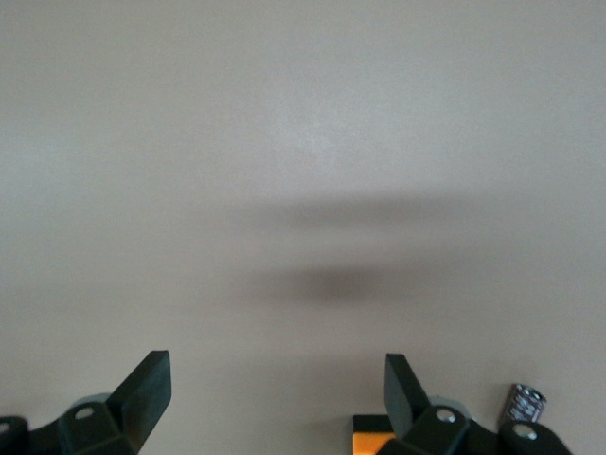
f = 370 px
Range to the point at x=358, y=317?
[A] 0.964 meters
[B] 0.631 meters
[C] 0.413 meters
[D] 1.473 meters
C
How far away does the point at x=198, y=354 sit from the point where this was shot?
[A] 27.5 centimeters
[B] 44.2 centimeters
B
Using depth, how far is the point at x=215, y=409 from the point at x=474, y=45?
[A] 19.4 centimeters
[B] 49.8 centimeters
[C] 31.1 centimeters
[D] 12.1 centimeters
B
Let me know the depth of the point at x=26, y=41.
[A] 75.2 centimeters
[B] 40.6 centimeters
B
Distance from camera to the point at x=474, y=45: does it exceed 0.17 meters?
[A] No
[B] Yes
B
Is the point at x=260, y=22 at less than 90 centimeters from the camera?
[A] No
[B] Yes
B
